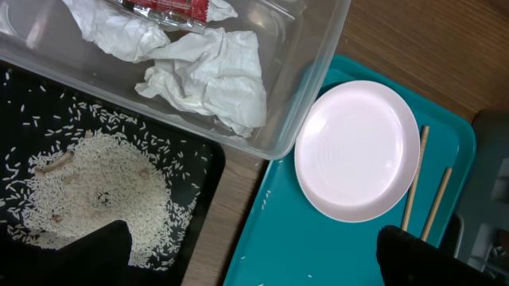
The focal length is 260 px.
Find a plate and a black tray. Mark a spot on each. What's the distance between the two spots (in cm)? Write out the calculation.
Plate: at (358, 144), depth ≈ 35.5 cm
Black tray: at (21, 91), depth ≈ 26.1 cm
Difference in the image plane ≈ 38.4 cm
Depth difference = 35.5 − 26.1 = 9.4 cm
Straight-line distance = √(difference in the image plane² + depth difference²) = √(38.4² + 9.4²) = 39.5 cm
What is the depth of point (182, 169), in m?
0.306
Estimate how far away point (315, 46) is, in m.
0.243
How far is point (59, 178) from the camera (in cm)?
27.5
